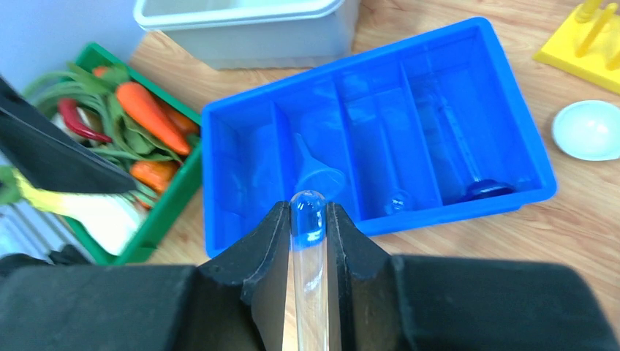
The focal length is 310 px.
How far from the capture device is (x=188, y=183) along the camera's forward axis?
0.443 m

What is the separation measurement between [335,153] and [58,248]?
1.673 ft

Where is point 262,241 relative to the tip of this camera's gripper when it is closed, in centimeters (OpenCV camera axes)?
(-0.7, 0.3, -5.4)

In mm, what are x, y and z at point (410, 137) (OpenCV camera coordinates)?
(130, -46, 393)

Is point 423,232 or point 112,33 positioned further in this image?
point 112,33

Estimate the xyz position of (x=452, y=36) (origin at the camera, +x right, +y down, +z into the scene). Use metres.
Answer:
(0.157, -0.147, 0.334)

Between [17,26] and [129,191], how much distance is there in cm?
54.2

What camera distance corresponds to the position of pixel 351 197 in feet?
1.296

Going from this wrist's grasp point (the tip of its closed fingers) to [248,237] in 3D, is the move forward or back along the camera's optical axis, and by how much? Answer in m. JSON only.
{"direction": "back", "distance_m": 0.050}

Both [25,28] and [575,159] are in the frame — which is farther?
[25,28]

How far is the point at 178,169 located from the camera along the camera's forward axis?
1.471 ft

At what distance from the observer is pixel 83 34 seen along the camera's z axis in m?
0.588

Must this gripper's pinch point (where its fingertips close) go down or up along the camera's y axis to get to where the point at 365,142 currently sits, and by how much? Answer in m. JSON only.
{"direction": "up", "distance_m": 0.058}

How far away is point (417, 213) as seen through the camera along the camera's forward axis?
0.950 feet

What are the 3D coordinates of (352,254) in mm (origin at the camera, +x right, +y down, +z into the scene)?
(12, 22, 85)

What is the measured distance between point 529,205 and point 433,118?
0.143m

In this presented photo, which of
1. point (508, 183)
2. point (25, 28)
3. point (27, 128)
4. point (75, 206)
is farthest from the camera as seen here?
point (25, 28)

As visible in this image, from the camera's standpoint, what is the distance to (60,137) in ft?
0.588

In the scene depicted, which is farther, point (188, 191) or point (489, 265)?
point (188, 191)

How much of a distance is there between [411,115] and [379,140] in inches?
2.07

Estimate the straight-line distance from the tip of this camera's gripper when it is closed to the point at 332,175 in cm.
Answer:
26.4

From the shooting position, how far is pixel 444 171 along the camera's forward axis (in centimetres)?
36.8

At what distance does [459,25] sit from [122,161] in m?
0.474

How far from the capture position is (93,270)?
3.4 centimetres

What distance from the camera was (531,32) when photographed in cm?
38.6

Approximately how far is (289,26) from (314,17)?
0.147 ft

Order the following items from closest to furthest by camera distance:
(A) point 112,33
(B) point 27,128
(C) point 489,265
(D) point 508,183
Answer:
(C) point 489,265
(B) point 27,128
(D) point 508,183
(A) point 112,33
